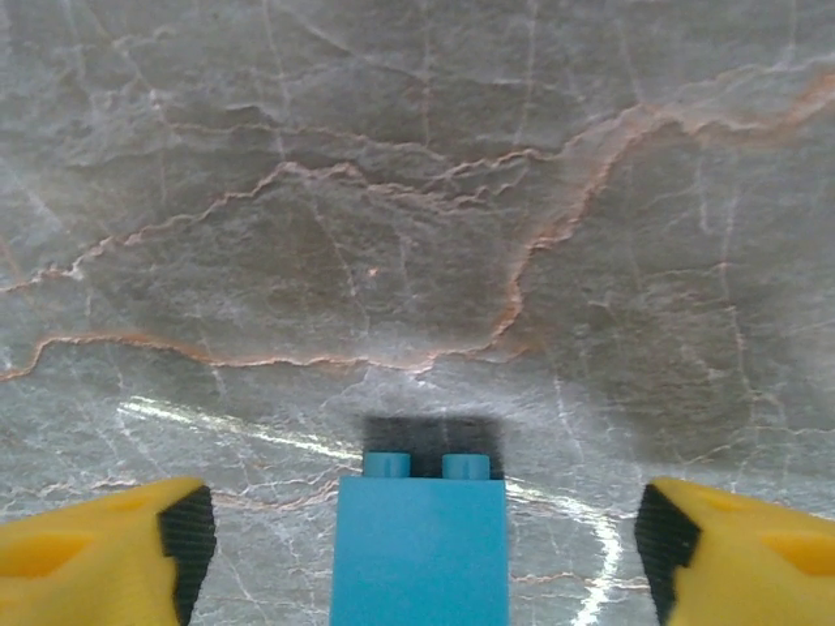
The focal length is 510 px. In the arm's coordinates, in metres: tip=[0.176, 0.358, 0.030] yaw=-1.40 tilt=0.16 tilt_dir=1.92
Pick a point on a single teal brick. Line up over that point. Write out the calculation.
Single teal brick: at (418, 554)
Going straight down, the gripper lands at: (424, 500)
Offset right in the image ≈ 0.000 m
Offset up in the image ≈ -0.006 m
Image right, in the arm's axes = (cos(yaw), sin(yaw)) = (cos(-1.40), sin(-1.40)) = (0.170, -0.985)
Image up, in the arm's axes = (-sin(yaw), cos(yaw)) = (0.985, 0.170)
Move = offset right × image right + offset up × image up = 0.000 × (0.170, -0.985) + (-0.006) × (0.985, 0.170) = (-0.006, -0.001) m
New position = tip + move = (0.176, 0.358) + (-0.006, -0.001) = (0.170, 0.357) m
Distance to move = √((-0.006)² + (-0.001)²) = 0.006 m
Lined up before the move (within 0.02 m)? 0.006 < 0.02, so yes
